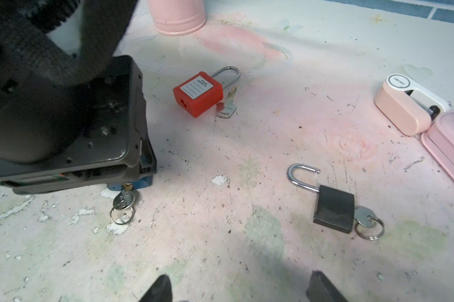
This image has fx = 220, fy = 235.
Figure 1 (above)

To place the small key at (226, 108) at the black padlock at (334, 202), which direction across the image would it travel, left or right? right
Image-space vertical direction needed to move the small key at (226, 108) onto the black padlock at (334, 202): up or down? down
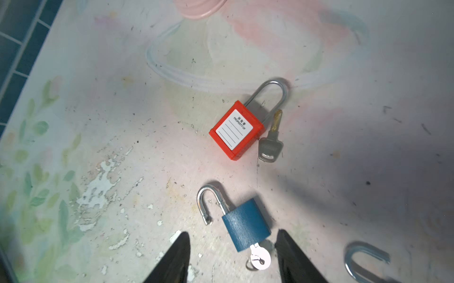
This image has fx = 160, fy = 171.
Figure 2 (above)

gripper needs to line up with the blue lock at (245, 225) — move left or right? right
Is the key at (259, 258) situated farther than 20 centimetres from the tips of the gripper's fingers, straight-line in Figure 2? nope
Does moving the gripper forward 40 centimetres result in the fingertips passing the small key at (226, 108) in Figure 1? yep
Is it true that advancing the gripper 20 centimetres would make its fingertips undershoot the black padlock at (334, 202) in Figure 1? nope
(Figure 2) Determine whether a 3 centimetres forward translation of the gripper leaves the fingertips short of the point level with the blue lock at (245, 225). yep
